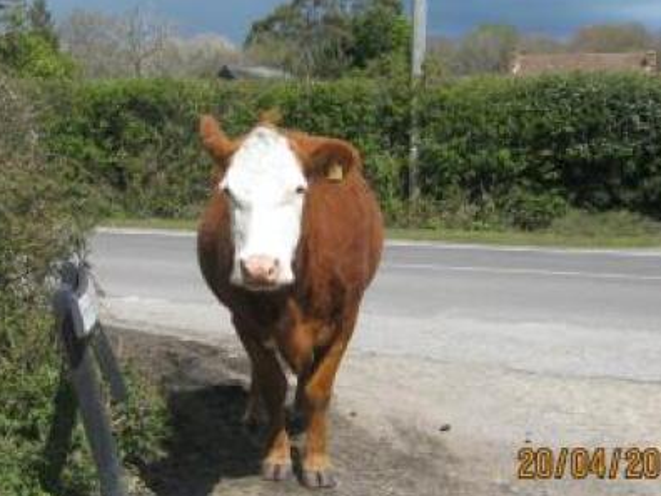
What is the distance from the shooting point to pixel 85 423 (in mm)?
5304

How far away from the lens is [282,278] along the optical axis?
472 centimetres

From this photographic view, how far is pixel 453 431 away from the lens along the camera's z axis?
7.06 meters

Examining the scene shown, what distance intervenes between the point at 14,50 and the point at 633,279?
1211cm

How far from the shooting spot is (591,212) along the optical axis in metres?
21.6

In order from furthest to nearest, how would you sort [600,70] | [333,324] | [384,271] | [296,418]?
1. [600,70]
2. [384,271]
3. [296,418]
4. [333,324]

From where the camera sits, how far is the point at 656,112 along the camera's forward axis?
2090 cm

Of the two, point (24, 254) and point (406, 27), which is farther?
point (406, 27)

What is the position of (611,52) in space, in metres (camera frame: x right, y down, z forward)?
(13.81, -9.60, 56.19)

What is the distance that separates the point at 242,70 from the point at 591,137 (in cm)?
2697

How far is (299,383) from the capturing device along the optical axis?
607 cm

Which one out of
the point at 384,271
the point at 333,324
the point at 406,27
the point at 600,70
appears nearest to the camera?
the point at 333,324

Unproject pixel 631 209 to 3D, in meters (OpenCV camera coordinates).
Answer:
(5.61, -0.72, 21.39)

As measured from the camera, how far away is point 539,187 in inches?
859

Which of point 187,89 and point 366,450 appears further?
point 187,89

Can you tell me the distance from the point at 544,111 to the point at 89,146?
9.66 metres

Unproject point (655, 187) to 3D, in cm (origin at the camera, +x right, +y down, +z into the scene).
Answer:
(595, -111, 2106)

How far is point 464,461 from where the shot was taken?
21.2ft

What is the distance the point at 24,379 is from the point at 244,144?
6.04 ft

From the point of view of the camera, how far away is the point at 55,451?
18.4ft

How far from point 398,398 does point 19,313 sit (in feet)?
9.24

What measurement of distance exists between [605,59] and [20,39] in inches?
1231

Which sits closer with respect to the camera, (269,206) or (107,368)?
(269,206)
